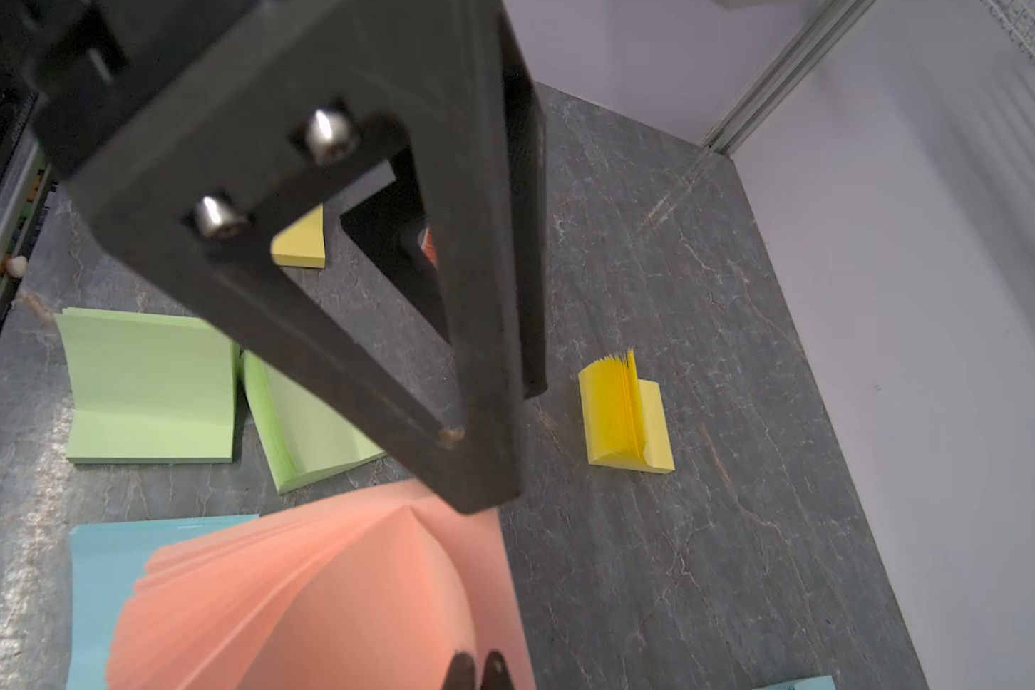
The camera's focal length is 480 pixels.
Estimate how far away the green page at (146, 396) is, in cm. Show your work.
Actual size ≈ 7.4 cm
Opposite edges: (146, 314), (147, 461)
Size in pixels = √((147 − 146)² + (461 − 314)²) = 147 px
Depth = focal length × actual size ÷ size in pixels = 480 × 7.4 ÷ 147 = 24.2 cm
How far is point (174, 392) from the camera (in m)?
0.27
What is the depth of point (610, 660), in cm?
32.4
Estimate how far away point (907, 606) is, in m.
0.44
